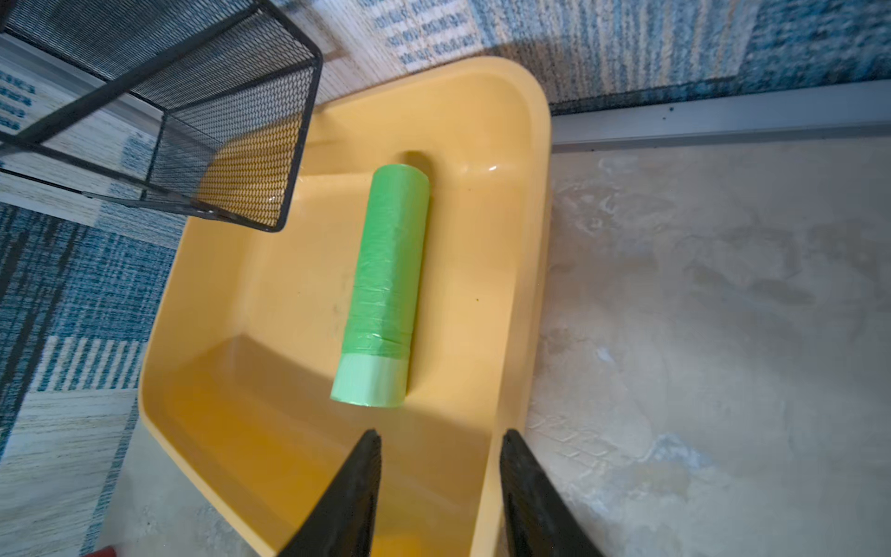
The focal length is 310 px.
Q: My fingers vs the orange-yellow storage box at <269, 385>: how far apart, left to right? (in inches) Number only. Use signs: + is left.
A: +6.6
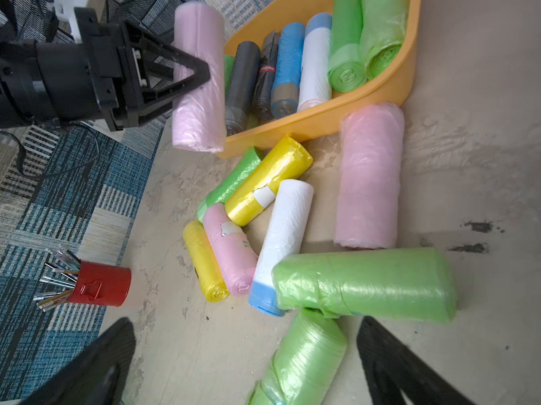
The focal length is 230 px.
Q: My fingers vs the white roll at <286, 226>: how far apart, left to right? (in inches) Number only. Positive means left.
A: -1.9
